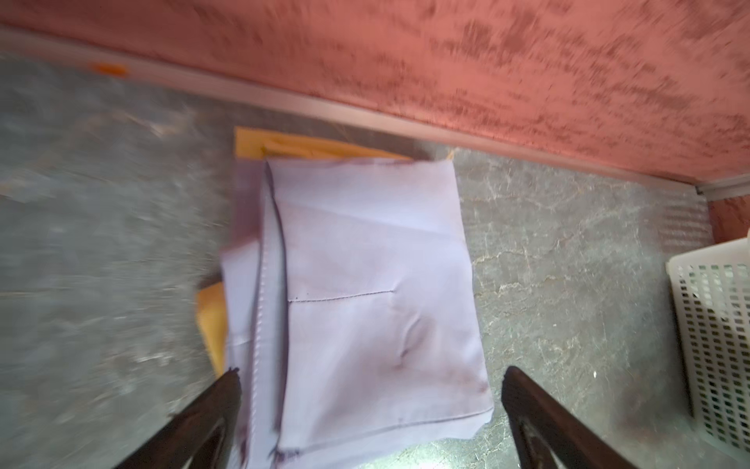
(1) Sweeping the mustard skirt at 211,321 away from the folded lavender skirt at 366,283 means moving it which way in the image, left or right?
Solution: Left.
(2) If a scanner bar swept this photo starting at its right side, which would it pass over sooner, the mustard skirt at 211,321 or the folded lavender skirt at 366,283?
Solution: The folded lavender skirt.
